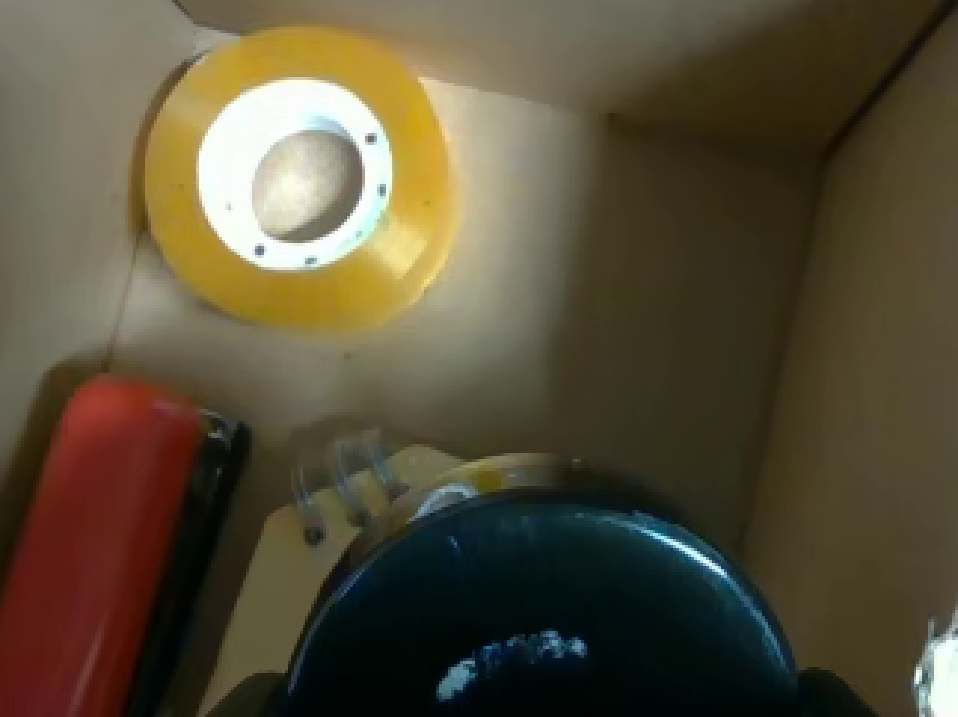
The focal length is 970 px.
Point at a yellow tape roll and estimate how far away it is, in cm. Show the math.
Pixel: (304, 78)
Endpoints: (146, 179), (449, 179)
Size in the image = 449 - 146 = 303 px
Real size ≈ 5.9 cm
Depth = focal length × real size / size in the image = 970 × 5.9 / 303 = 18.9 cm
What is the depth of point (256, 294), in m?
0.18
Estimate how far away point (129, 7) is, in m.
0.18
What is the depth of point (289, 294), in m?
0.18
